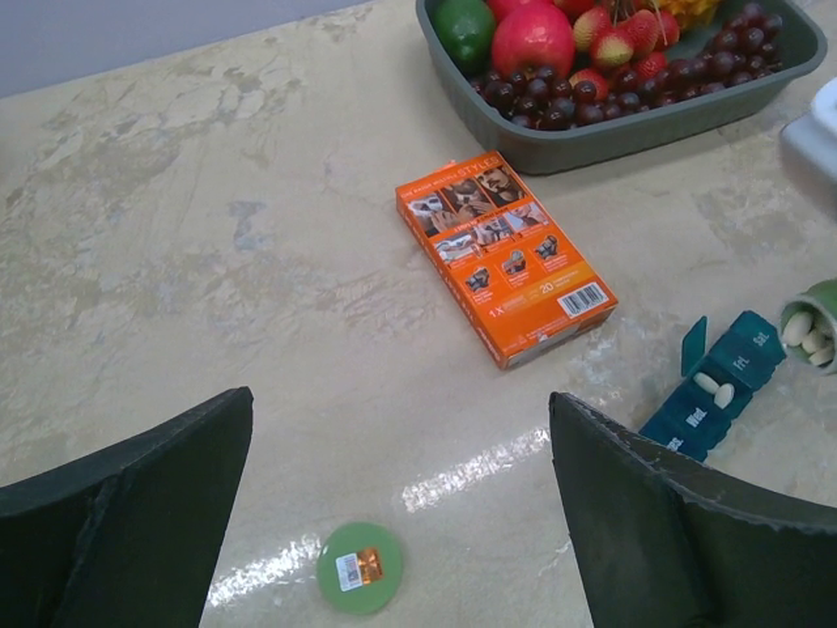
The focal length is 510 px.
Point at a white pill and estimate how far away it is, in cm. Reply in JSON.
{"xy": [801, 323], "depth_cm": 25.1}
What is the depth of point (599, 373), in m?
0.373
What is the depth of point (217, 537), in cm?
12.3
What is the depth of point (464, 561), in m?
0.312
